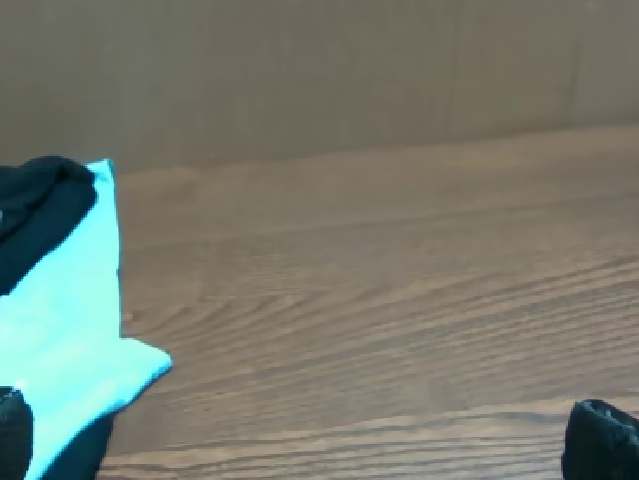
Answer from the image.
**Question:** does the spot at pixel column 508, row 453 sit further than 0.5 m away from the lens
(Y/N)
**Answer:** N

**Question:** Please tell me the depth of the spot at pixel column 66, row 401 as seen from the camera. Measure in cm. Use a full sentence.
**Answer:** From the lens, the spot at pixel column 66, row 401 is about 31.0 cm away.

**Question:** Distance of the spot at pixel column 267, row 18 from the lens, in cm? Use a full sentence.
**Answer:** In camera coordinates, the spot at pixel column 267, row 18 has a depth of 53.7 cm.

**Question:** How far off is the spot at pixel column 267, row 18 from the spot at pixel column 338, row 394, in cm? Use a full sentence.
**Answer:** From the spot at pixel column 338, row 394 to the spot at pixel column 267, row 18 it is 37.4 cm.

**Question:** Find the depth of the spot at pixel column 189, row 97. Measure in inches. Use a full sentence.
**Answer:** Along the camera's viewing axis, the spot at pixel column 189, row 97 is 22.5 in out.

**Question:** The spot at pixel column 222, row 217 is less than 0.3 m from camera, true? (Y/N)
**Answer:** N

